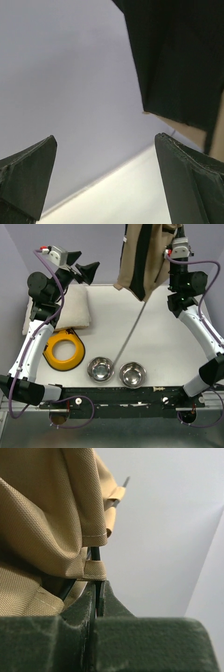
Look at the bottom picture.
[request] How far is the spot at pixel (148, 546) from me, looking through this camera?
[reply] The depth is 54.9 centimetres.
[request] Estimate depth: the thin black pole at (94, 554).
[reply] 13.1 centimetres from the camera.
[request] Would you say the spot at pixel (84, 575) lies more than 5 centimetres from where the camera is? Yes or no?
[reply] Yes
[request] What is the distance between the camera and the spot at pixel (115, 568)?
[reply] 52.6 centimetres, roughly.
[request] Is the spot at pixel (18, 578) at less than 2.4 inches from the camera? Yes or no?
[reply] No
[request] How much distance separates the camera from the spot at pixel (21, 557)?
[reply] The depth is 11.6 centimetres.
